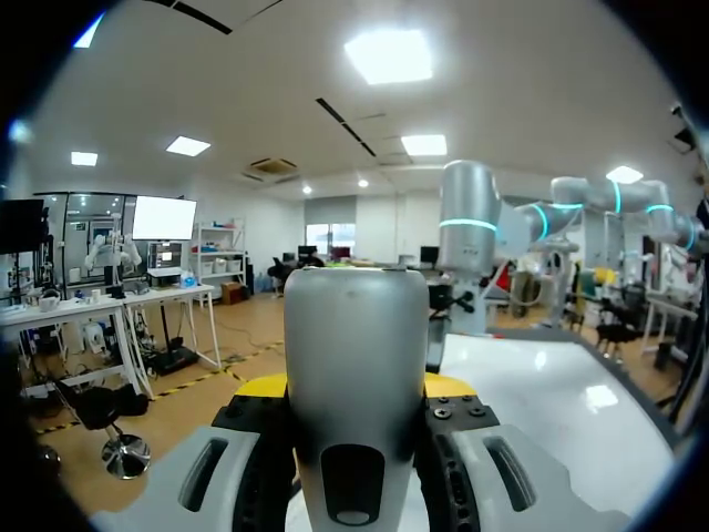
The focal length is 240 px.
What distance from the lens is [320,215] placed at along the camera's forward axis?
5689 mm

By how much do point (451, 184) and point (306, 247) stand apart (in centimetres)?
543.6

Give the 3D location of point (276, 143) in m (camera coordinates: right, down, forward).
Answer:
(-1.228, -1.922, 2.906)

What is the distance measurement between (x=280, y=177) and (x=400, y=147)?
257.6 cm

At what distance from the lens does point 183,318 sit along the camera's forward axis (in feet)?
9.213

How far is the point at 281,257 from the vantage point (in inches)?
219.27

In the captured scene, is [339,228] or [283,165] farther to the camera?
[339,228]

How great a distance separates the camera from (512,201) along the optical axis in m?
4.140

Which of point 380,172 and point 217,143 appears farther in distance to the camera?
point 380,172

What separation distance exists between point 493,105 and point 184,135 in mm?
3837

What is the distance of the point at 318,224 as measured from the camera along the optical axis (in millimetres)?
5735

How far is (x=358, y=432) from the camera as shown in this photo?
0.067 m

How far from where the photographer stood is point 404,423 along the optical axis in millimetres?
71

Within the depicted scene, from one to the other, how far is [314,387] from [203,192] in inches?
201.62

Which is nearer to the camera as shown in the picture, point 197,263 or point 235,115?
point 235,115

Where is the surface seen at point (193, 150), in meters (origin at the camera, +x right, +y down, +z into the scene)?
(-2.532, -1.888, 2.519)

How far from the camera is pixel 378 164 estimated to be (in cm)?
384.6

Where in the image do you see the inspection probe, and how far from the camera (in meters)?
(355, 334), 0.068 meters
